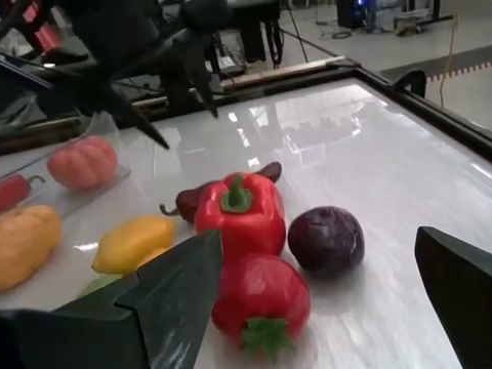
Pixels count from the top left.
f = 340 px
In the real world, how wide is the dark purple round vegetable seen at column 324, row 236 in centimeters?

5.7 centimetres.

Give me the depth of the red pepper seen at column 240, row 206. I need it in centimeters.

27.2 centimetres.

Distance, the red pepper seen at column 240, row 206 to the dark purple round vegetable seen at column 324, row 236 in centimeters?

7.1 centimetres.

